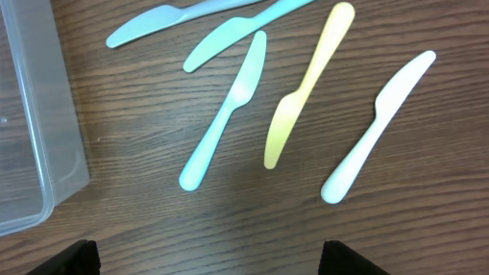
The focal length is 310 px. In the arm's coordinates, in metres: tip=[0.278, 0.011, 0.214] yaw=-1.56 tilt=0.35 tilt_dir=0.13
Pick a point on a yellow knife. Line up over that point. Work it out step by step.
Yellow knife: at (342, 13)
Going straight down, the gripper lands at: (214, 160)
Gap right in the picture: about 0.121 m
Gap up in the picture: about 0.143 m
Picture right, in the arm's axes = (cos(yaw), sin(yaw)) = (cos(-1.56), sin(-1.56)) = (0.011, -1.000)
Picture up, in the arm's axes = (-sin(yaw), cos(yaw)) = (1.000, 0.011)
Move = gap right * picture right + gap up * picture up = 0.121 * (0.011, -1.000) + 0.143 * (1.000, 0.011) = (0.144, -0.119) m
New position = tip + move = (0.278, 0.011) + (0.144, -0.119) = (0.422, -0.108) m
Length of the move = sqrt(0.144^2 + (-0.119)^2) = 0.187 m
Lined up before the move (within 0.02 m)? 0.187 >= 0.02, so no
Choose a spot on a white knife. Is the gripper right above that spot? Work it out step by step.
White knife: at (397, 88)
Going straight down, the gripper lands at: (214, 160)
Gap right in the picture: about 0.175 m
Gap up in the picture: about 0.072 m
Picture right, in the arm's axes = (cos(yaw), sin(yaw)) = (cos(-1.56), sin(-1.56)) = (0.011, -1.000)
Picture up, in the arm's axes = (-sin(yaw), cos(yaw)) = (1.000, 0.011)
Move = gap right * picture right + gap up * picture up = 0.175 * (0.011, -1.000) + 0.072 * (1.000, 0.011) = (0.074, -0.174) m
New position = tip + move = (0.278, 0.011) + (0.074, -0.174) = (0.352, -0.163) m
Length of the move = sqrt(0.074^2 + (-0.174)^2) = 0.189 m
Lined up (within 0.02 m)? 0.189 >= 0.02, so no
